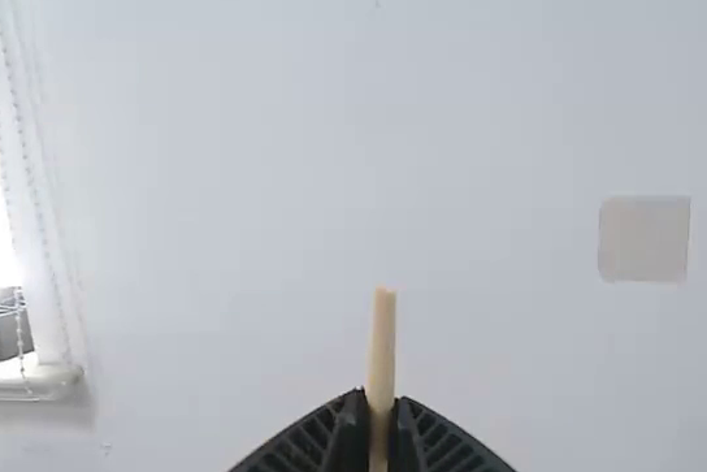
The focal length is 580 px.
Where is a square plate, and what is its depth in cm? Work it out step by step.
Pixel: (645, 241)
Endpoints: (644, 195), (644, 281)
Size in pixels = 281 - 195 = 86 px
Real size ≈ 6.0 cm
Distance = focal length × real size / size in pixels = 580 × 6.0 / 86 = 40.5 cm
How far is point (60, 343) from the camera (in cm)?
59.8
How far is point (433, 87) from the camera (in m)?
0.44
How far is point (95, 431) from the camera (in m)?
0.62
